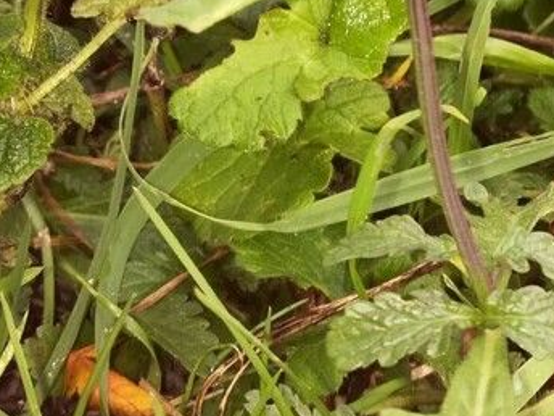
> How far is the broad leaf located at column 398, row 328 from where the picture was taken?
Approximately 16.9 cm.
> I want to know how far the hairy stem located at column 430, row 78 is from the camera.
Approximately 15.8 cm.
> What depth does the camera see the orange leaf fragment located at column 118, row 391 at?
Approximately 20.2 cm.
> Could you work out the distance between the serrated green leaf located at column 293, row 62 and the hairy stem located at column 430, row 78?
Approximately 4.2 cm.
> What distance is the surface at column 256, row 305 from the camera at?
Approximately 21.1 cm.
